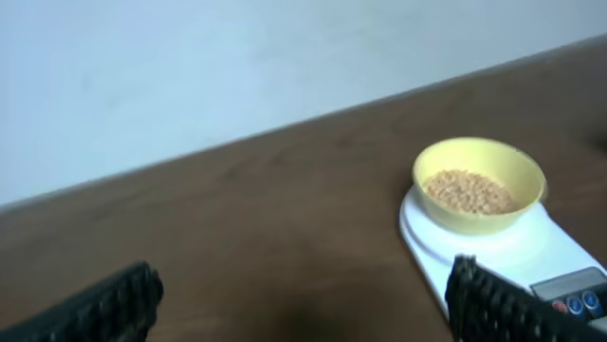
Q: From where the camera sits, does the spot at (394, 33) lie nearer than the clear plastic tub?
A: I can't see the clear plastic tub here.
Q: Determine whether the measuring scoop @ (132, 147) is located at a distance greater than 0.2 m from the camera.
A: I can't tell, because I don't see any measuring scoop.
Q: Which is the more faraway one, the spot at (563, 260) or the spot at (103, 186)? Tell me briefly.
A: That would be the spot at (103, 186).
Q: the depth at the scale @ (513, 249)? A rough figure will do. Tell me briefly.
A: Close to 0.30 m.
